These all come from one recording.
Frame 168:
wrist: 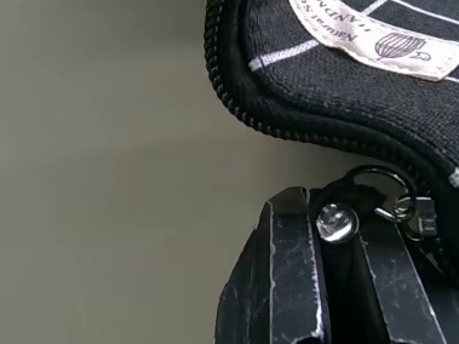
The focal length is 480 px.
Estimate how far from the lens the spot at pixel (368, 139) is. It's 0.080 m away.
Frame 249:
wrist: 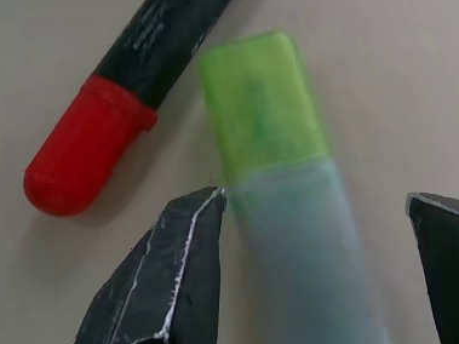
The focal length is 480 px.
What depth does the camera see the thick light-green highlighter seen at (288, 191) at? Approximately 0.112 m.
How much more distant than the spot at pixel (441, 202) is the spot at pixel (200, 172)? The spot at pixel (200, 172) is farther by 0.049 m.
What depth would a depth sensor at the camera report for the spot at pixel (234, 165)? Depth: 0.117 m.
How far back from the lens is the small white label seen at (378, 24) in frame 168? It's about 0.102 m away.
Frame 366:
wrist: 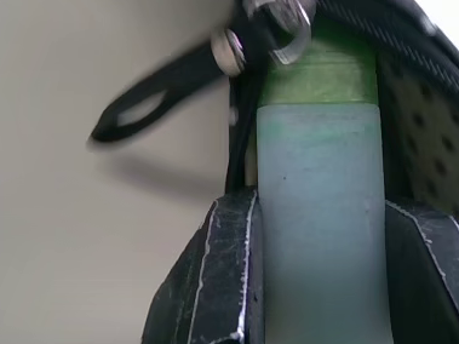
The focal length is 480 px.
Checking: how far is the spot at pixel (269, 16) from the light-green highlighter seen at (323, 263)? I'd say 0.048 m.
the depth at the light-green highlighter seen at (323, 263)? About 0.090 m.
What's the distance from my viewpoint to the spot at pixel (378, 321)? It's 0.087 m away.
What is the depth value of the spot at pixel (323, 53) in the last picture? Roughly 0.094 m from the viewpoint.
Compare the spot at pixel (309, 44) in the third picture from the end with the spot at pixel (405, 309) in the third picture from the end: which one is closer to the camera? Looks like the spot at pixel (405, 309) in the third picture from the end.
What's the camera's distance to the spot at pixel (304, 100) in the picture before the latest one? 0.117 m, roughly.
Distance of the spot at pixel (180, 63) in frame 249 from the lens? It's 0.130 m away.
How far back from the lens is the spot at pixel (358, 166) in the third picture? I'd estimate 0.092 m.
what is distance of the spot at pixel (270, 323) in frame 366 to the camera It's 0.087 m away.
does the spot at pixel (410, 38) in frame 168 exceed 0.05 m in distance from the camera Yes
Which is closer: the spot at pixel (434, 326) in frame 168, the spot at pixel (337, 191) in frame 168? The spot at pixel (434, 326) in frame 168 is closer to the camera.
